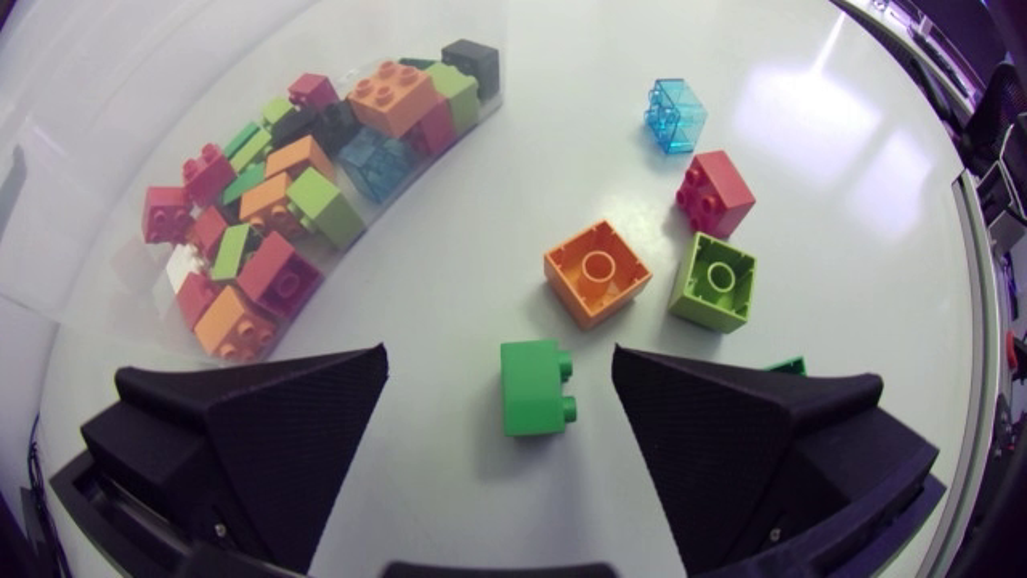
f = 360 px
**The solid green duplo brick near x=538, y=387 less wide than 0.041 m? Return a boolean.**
True

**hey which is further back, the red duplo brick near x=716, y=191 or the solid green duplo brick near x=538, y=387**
red duplo brick

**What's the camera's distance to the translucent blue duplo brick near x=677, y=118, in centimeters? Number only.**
16

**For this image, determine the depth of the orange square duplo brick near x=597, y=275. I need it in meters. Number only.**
0.15

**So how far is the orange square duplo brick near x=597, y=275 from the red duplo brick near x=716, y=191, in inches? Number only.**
3

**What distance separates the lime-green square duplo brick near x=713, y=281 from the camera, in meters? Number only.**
0.14

